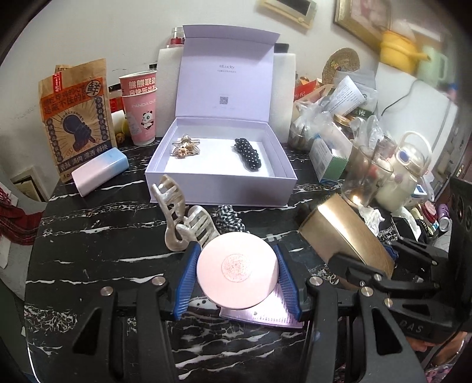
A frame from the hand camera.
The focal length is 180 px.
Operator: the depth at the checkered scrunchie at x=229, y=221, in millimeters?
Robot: Estimated at 222 millimeters.
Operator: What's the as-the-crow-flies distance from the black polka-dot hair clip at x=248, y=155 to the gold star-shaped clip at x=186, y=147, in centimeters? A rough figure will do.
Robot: ~13 centimeters
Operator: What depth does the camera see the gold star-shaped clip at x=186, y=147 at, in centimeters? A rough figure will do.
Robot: Somewhere near 36 centimeters.
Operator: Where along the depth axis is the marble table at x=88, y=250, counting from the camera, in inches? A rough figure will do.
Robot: 7 inches from the camera.
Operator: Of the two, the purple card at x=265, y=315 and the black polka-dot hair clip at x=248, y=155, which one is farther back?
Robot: The black polka-dot hair clip, I'd say.
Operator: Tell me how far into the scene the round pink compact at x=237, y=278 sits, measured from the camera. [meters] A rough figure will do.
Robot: Depth: 0.10 meters.
